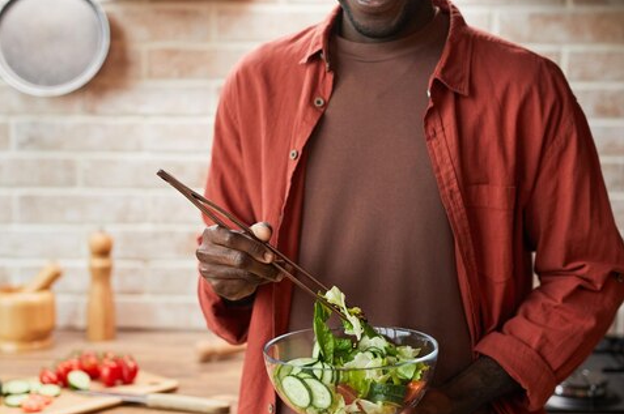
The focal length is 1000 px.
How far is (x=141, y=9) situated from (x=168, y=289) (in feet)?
2.14

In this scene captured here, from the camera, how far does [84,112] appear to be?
2.31 m

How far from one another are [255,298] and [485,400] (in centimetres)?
39

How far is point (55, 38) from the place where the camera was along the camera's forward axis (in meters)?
2.24

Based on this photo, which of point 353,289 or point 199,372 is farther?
point 199,372

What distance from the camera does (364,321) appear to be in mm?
1376

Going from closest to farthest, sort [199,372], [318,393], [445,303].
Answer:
[318,393] → [445,303] → [199,372]

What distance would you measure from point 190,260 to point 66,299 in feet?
1.03

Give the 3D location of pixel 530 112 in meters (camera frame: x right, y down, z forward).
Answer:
(0.33, -0.14, 1.51)

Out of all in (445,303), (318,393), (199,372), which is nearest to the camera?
(318,393)

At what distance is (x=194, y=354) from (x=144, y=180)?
43 cm

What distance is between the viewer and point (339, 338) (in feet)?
4.73

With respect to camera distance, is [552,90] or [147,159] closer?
[552,90]

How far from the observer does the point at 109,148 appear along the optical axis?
91.4 inches

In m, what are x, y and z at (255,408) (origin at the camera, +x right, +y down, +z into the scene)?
(-0.09, 0.32, 1.57)

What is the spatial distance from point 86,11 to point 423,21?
97 cm

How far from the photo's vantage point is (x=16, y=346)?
2.15m

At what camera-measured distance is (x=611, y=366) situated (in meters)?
2.10

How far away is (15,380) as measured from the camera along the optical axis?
75.4 inches

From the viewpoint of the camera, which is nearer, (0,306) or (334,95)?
(334,95)

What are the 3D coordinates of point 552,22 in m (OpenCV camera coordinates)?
(0.54, -0.41, 2.26)

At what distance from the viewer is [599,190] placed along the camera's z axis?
1.52 meters

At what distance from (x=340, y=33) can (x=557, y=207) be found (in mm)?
442
